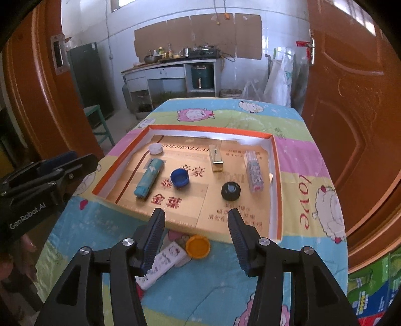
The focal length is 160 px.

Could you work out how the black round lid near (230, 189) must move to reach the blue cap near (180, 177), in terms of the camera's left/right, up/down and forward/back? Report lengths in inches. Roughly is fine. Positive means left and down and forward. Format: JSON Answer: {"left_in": 3, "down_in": -1, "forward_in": 1}
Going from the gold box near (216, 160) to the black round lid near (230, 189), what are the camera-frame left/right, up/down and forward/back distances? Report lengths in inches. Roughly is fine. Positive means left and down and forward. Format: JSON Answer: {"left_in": -1, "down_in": 2, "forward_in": -1}
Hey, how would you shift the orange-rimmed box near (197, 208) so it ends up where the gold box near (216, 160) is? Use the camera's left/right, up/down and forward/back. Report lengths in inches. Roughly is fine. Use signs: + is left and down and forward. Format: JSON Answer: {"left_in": -1, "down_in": -3, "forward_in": 1}
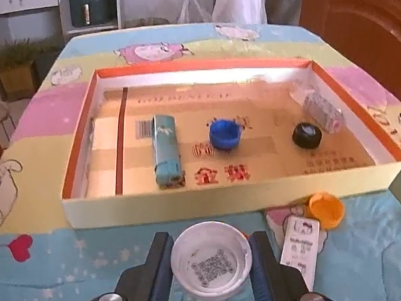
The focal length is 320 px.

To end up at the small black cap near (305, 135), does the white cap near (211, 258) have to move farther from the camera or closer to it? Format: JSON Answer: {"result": "farther"}
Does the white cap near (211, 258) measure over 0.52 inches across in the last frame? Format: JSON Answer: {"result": true}
